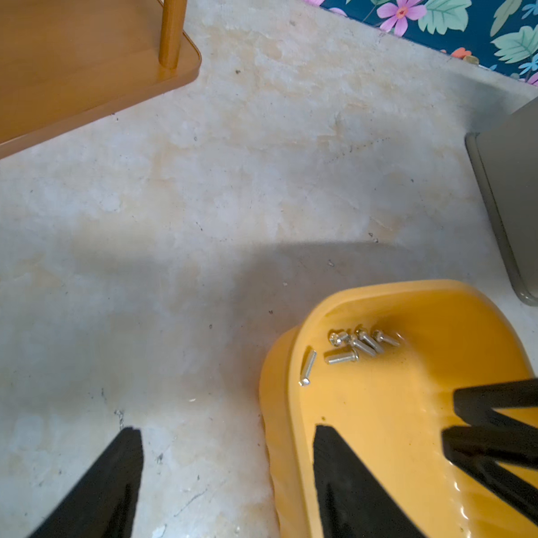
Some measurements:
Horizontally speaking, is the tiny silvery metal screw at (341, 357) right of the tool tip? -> Yes
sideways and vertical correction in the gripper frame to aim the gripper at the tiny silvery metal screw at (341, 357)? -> 7 cm right and 6 cm down
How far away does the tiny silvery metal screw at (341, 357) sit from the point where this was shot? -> Roughly 21 cm
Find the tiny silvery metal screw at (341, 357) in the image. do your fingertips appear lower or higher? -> Lower
